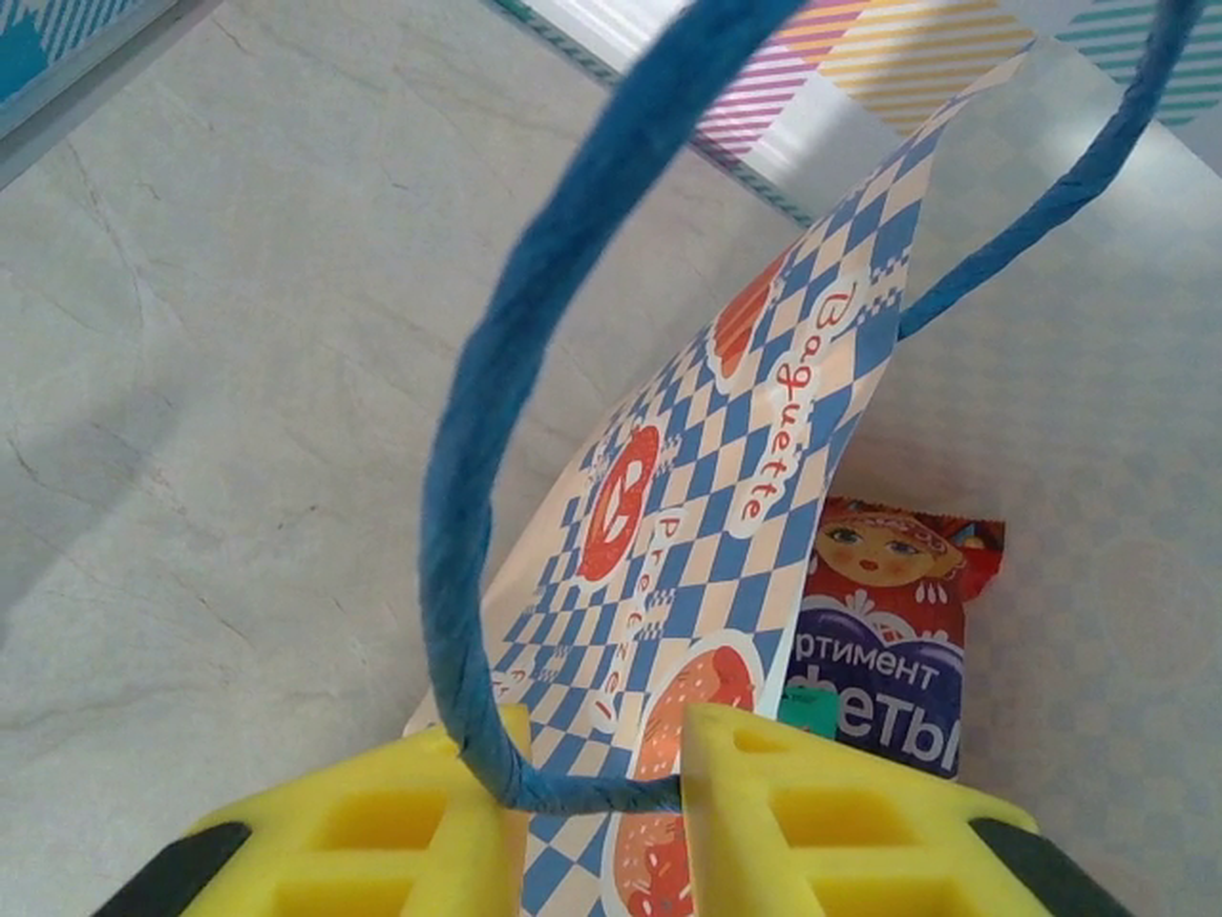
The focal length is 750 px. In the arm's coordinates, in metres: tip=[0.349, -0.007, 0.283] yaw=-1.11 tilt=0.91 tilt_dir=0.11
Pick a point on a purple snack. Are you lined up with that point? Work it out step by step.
Purple snack: pixel (888, 640)
Spot straight below the gripper: (352, 759)
Offset right in the image: about 0.166 m
Offset up in the image: about 0.037 m
Image right, in the arm's axes = (cos(yaw), sin(yaw)) = (cos(-1.11), sin(-1.11)) = (0.445, -0.896)
Image up, in the arm's axes = (-sin(yaw), cos(yaw)) = (0.896, 0.445)
Move = offset right * image right + offset up * image up = 0.166 * (0.445, -0.896) + 0.037 * (0.896, 0.445) = (0.107, -0.132) m
Target = tip + move = (0.349, -0.007) + (0.107, -0.132) = (0.456, -0.139) m
Length of the move = sqrt(0.107^2 + (-0.132)^2) = 0.170 m
Lined up (within 0.02 m)? 0.170 >= 0.02, so no
